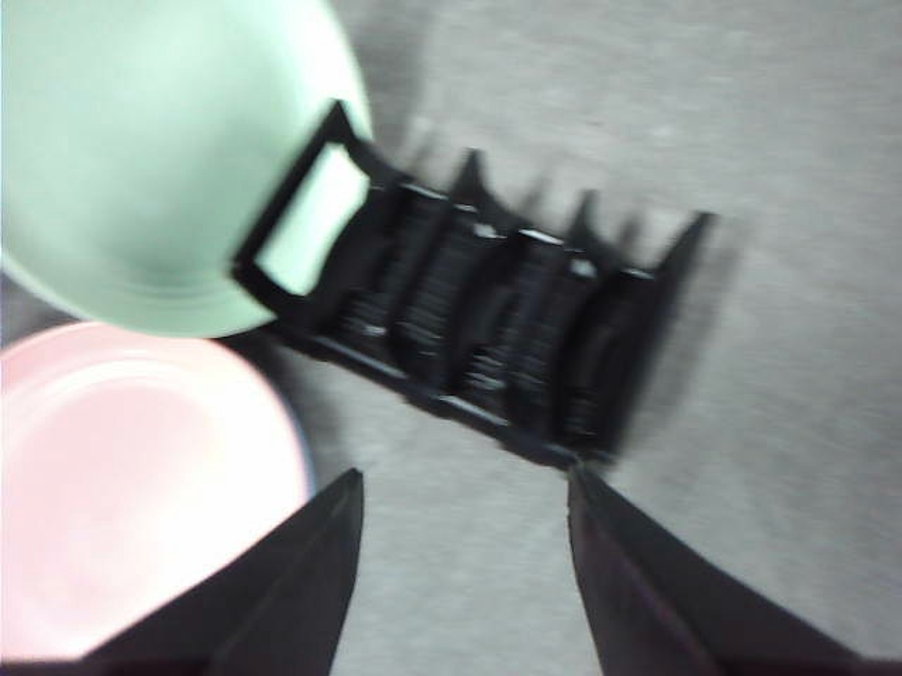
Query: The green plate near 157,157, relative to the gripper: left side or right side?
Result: From the hand's current position, the green plate near 157,157 is to the left.
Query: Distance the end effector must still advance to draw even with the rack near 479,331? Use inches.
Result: In the pointing direction, the distance still to close between the jaws and the rack near 479,331 is 7.9 inches.
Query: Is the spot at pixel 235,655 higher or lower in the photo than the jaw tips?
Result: In the photo, the spot at pixel 235,655 appears lower than the jaw tips.
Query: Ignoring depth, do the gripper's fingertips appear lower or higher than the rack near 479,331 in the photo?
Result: In the photo, the gripper's fingertips appear lower than the rack near 479,331.
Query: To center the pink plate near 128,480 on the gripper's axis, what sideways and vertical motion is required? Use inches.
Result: The alignment correction needed for the pink plate near 128,480 in gripper coordinates is 6.7 inches left and 4.6 inches down.
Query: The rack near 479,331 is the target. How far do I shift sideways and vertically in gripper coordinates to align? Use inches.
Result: The alignment correction needed for the rack near 479,331 in the gripper's frame is 0.3 inches right and 1.7 inches down.
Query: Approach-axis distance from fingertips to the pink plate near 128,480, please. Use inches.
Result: In the gripper's forward direction, the gap from the tips to the pink plate near 128,480 measures 6.9 inches.
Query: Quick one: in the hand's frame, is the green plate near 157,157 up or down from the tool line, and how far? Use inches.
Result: From the hand camera's perspective, the green plate near 157,157 is offset from the gripper centerline by 1.7 inches up.
